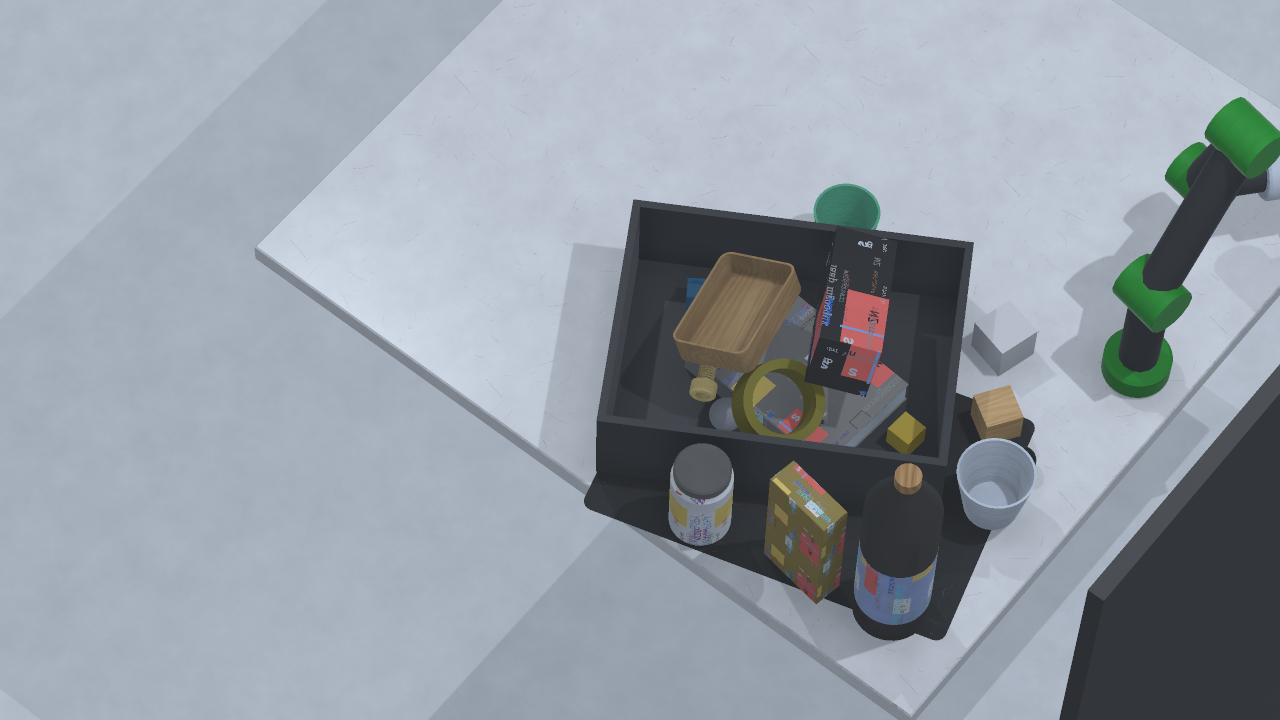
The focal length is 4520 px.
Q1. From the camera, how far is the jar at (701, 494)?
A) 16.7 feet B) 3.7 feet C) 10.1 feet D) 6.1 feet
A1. A) 16.7 feet

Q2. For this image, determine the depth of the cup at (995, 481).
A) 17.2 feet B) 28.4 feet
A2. A) 17.2 feet

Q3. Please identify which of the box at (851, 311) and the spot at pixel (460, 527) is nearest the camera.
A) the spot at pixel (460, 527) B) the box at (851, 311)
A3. B) the box at (851, 311)

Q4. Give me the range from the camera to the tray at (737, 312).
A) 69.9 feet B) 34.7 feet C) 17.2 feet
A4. C) 17.2 feet

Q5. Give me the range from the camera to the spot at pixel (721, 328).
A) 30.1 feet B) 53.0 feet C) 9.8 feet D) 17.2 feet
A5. D) 17.2 feet

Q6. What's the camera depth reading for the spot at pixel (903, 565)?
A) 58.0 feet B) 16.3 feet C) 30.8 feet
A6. B) 16.3 feet

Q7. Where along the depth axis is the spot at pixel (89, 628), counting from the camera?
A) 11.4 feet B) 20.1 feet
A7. B) 20.1 feet

